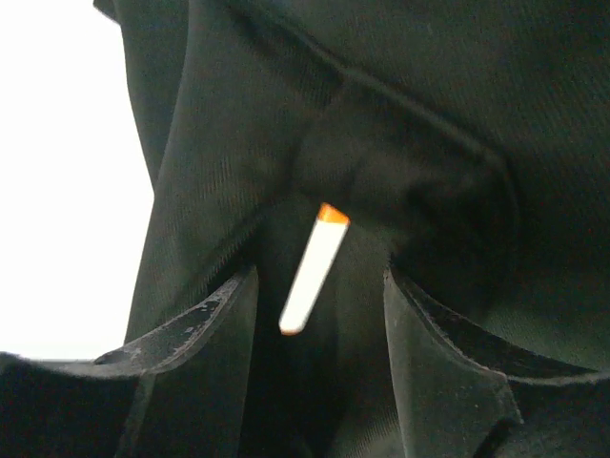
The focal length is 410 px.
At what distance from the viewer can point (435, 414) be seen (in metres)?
0.081

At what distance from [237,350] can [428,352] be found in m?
0.051

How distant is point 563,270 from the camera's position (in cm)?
11.8

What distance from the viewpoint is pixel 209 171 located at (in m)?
0.134

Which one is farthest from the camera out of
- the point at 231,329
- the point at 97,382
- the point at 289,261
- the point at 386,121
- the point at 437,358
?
the point at 289,261

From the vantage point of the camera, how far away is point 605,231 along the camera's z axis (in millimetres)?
107

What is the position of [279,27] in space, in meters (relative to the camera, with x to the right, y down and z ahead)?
(-0.008, -0.063, 0.128)

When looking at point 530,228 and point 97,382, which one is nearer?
point 97,382

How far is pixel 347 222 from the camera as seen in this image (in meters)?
0.148

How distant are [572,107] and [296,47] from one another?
8.0 cm

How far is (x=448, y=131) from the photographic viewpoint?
118 mm

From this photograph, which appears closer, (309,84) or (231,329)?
(231,329)

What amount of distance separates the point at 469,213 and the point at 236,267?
0.254 feet

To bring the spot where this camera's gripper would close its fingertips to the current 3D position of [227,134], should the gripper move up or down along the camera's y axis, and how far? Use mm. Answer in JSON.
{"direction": "up", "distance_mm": 47}

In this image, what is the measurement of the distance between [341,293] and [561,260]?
76 mm

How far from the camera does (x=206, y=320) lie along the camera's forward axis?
96 millimetres

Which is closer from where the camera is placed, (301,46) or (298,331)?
(301,46)

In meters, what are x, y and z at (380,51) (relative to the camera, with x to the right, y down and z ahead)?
(0.022, -0.052, 0.119)

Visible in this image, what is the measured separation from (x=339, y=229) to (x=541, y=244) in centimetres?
6.6

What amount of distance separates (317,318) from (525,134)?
0.100 m

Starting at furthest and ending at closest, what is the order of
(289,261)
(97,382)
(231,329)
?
1. (289,261)
2. (231,329)
3. (97,382)

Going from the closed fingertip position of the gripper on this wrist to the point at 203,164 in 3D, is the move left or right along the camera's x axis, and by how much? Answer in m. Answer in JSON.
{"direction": "left", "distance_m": 0.039}

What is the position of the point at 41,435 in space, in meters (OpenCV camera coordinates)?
(-0.025, 0.020, 0.041)

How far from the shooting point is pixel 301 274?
157 mm

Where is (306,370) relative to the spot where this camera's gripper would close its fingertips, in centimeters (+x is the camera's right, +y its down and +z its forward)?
(-0.5, 4.2, 2.3)

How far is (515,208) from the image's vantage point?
0.118 m

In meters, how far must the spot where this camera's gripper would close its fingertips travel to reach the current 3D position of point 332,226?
0.018
